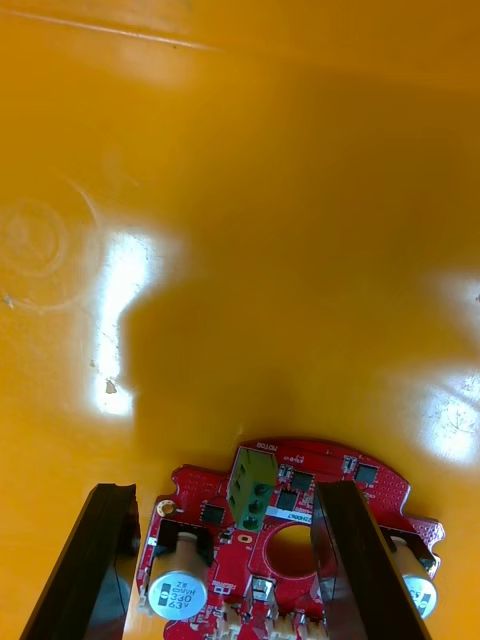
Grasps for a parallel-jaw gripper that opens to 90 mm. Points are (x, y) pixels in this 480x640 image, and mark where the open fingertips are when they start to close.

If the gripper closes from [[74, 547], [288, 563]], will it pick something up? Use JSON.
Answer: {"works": true}

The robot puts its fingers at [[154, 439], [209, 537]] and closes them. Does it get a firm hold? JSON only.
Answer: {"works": false, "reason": "finger_hits_object"}

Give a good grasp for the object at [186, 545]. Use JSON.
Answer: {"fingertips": [[116, 551], [246, 564]]}

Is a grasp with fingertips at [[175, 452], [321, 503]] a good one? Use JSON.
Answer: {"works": true}

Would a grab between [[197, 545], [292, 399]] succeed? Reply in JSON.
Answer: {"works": false, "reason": "blocked"}

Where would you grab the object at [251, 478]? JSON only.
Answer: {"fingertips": [[195, 464], [301, 492]]}

